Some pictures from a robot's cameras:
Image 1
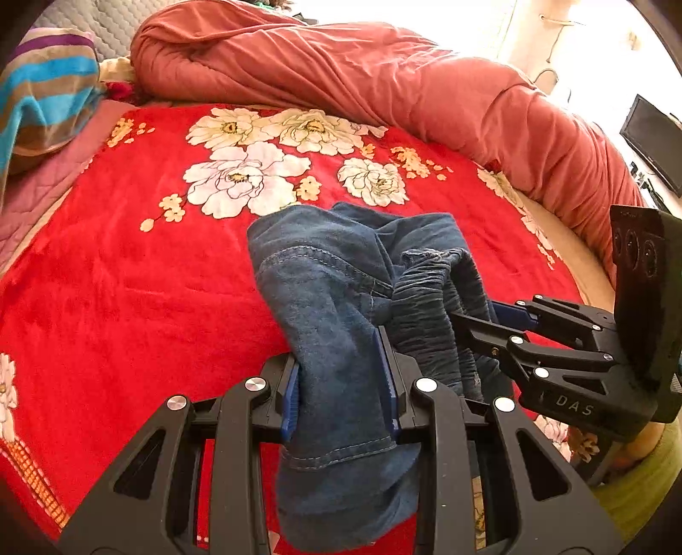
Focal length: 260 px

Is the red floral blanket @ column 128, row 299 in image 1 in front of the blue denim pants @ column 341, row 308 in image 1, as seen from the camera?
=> No
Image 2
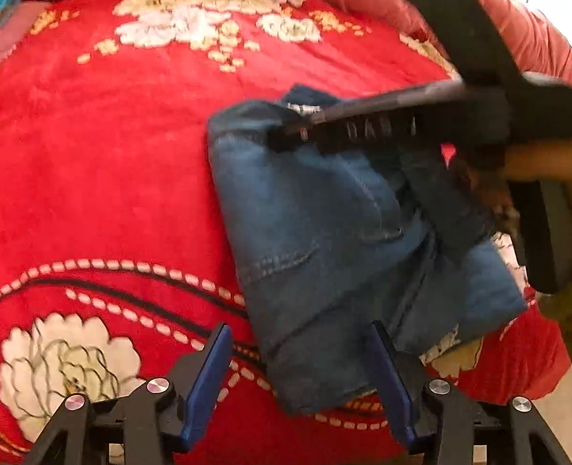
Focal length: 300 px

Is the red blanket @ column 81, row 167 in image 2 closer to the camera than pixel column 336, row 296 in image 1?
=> No
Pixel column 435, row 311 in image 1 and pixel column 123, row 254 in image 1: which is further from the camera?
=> Pixel column 123, row 254 in image 1
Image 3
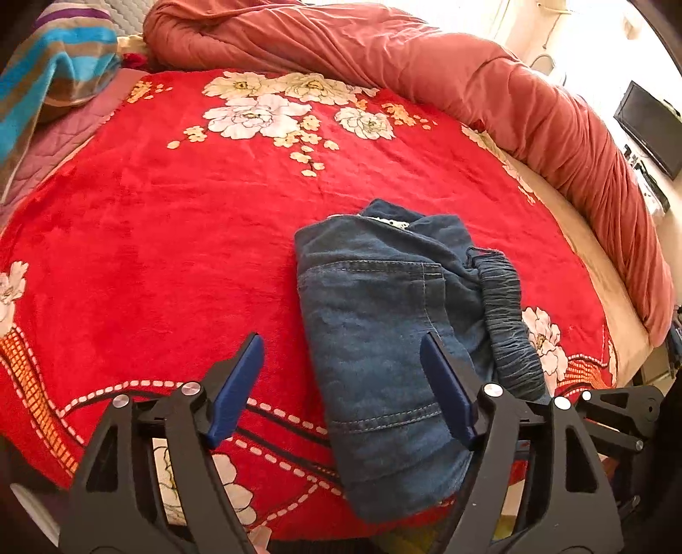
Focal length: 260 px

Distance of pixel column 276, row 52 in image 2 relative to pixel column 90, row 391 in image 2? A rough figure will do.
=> 38cm
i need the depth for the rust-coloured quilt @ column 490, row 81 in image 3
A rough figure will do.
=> 47cm
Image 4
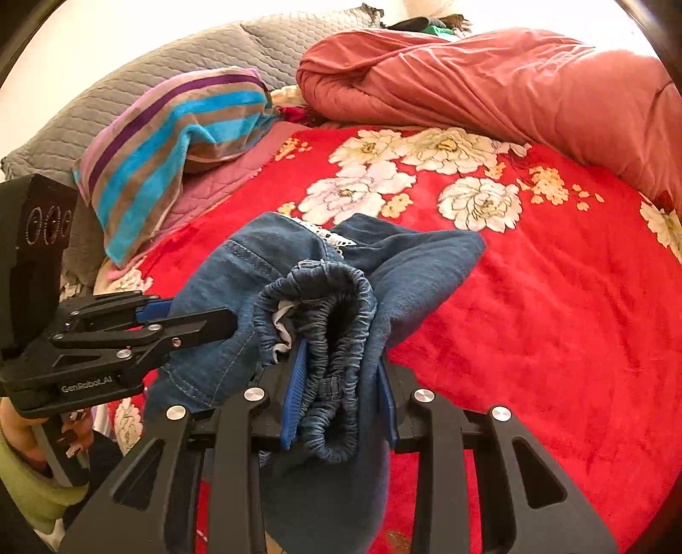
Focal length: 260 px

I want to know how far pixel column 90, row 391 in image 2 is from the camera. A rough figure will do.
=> 10cm
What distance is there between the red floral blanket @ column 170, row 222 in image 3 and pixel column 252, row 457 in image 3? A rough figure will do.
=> 20cm
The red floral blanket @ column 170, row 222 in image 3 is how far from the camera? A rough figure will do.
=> 19cm
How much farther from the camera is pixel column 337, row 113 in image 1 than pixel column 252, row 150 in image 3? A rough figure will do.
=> 18cm
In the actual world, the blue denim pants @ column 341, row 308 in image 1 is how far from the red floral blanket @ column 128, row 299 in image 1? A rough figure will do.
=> 19cm
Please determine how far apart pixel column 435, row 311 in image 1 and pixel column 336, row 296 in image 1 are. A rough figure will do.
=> 5cm
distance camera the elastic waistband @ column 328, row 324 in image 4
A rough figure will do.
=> 12cm
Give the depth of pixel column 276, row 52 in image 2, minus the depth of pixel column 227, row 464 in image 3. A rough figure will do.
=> 21cm
